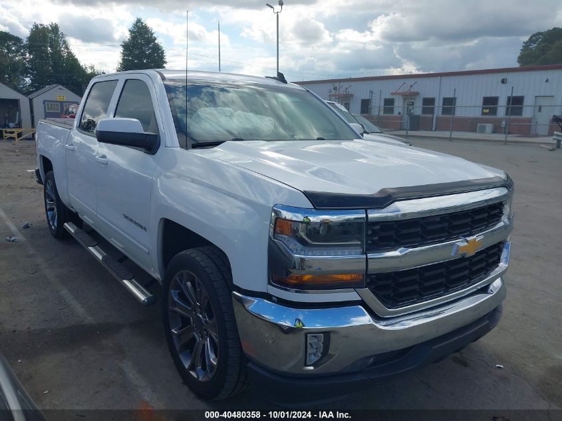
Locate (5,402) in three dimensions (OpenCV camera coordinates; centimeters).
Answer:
(-79, 55, 135)

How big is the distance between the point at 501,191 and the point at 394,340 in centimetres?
119

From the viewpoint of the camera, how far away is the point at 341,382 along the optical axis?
7.27 feet

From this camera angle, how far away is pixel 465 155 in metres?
17.8

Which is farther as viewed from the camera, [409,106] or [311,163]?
[409,106]

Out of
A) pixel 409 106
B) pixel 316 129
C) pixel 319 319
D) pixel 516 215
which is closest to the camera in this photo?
pixel 319 319

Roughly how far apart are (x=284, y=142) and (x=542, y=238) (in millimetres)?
4770

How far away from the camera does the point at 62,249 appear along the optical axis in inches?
229

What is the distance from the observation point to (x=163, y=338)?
3.67 metres

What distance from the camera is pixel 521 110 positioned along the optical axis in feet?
103

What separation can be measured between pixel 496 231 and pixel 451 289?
0.48 meters

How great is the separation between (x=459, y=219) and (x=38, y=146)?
221 inches

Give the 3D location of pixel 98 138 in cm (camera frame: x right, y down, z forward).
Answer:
(-130, -51, 337)

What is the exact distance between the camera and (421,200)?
7.66 feet

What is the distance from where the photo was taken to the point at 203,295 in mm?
2684

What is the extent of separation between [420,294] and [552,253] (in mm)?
4282

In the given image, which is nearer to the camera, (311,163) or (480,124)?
(311,163)

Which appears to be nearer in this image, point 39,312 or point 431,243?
point 431,243

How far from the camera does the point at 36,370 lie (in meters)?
3.20

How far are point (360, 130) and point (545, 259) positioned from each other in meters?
2.86

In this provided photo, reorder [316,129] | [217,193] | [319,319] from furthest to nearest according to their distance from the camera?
[316,129] > [217,193] > [319,319]

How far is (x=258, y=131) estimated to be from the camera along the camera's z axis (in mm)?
3547

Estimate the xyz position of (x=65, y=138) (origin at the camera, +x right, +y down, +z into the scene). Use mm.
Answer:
(-2340, -787, 5137)
